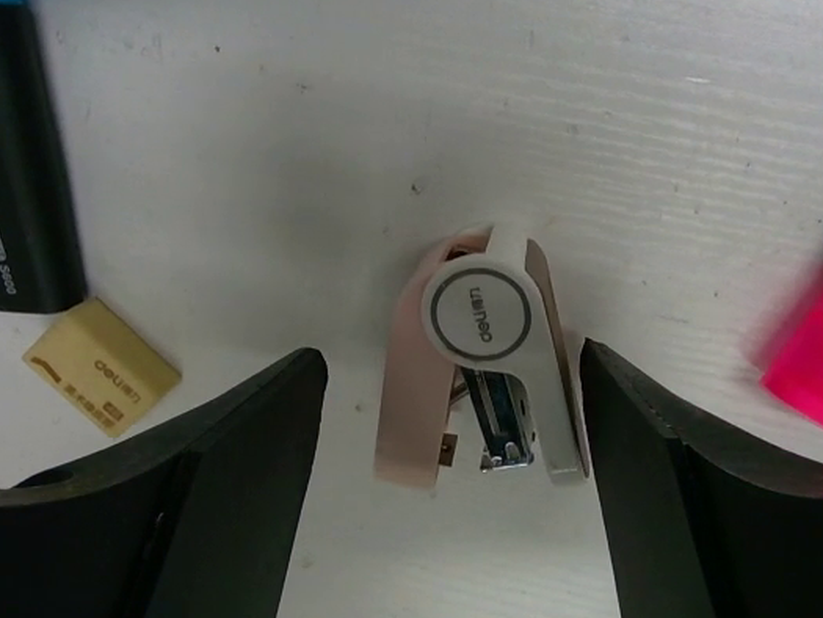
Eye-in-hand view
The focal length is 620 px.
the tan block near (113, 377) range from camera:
15.9cm
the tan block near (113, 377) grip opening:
3.2cm
